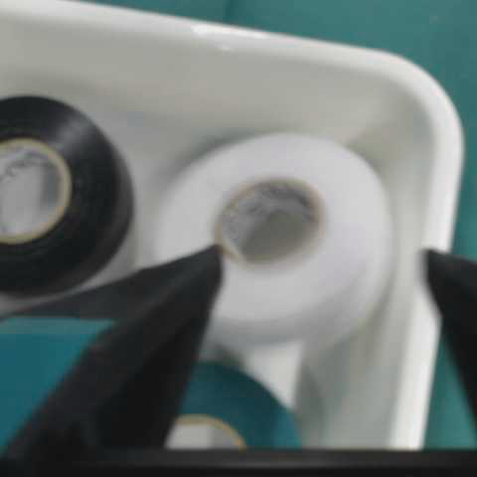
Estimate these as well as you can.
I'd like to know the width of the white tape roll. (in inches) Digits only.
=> 3.2
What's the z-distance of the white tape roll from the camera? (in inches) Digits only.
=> 8.8
